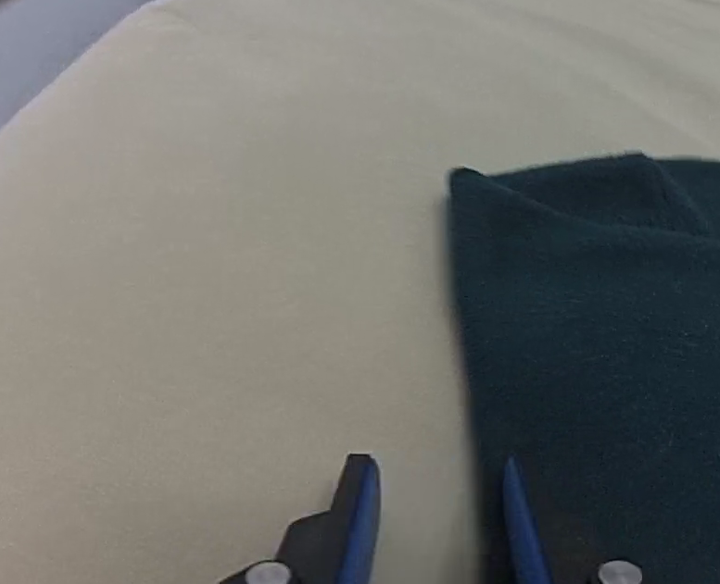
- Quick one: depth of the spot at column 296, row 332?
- 16.5 centimeters
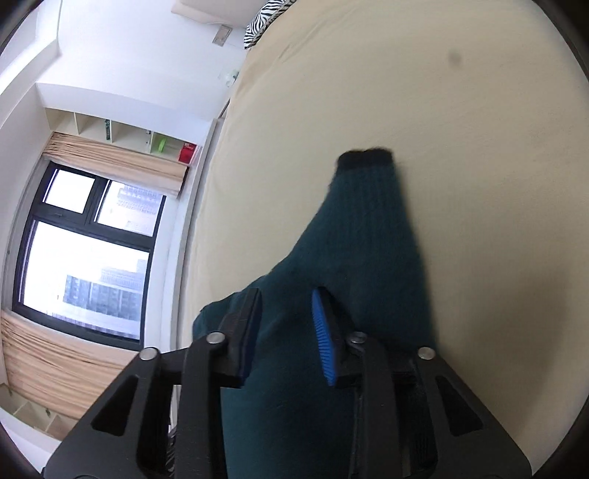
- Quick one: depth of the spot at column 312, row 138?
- 21.2 centimeters
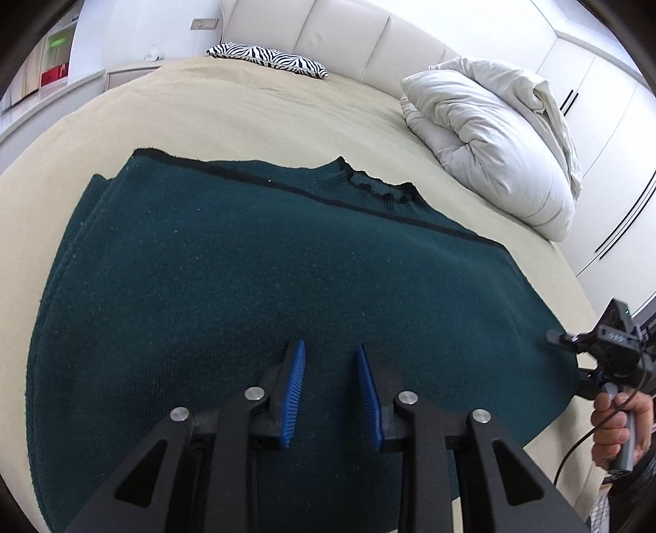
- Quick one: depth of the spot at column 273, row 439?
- 6.2 centimeters
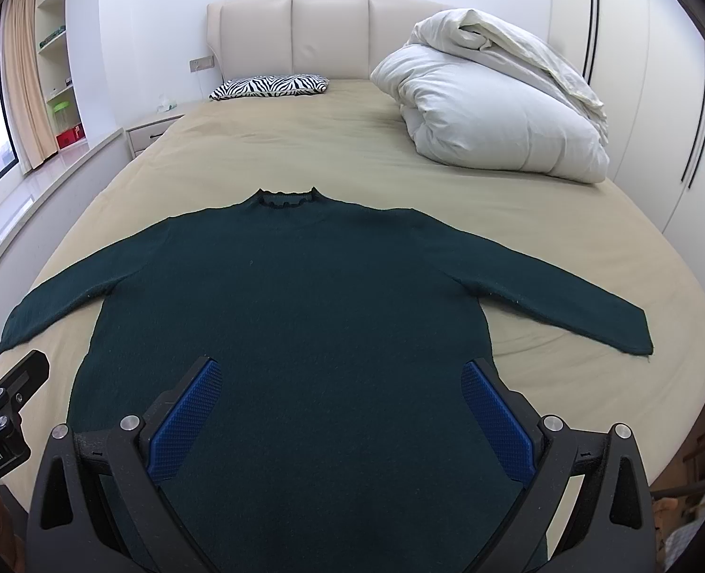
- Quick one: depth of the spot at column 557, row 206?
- 53.7 centimeters
